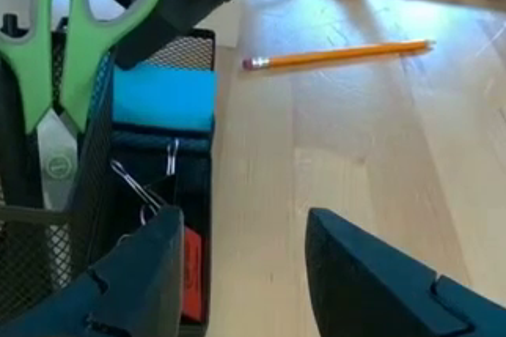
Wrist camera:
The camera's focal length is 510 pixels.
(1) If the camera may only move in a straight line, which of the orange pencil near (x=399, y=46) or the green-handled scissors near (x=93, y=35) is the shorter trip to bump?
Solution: The green-handled scissors.
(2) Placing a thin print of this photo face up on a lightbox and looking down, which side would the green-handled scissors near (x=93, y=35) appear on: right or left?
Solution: Left.
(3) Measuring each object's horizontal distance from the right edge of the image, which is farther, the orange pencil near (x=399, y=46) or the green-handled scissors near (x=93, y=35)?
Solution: The green-handled scissors.
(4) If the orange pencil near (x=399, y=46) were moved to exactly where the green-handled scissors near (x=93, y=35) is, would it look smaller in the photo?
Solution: No.
